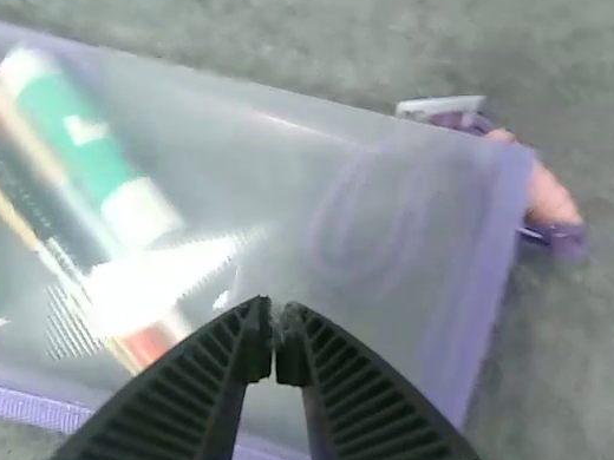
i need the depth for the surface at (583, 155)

~20.2 centimetres

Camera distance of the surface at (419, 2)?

~21.1 centimetres

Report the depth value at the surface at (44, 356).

~18.2 centimetres

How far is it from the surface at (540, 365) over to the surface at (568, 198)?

~6.2 centimetres

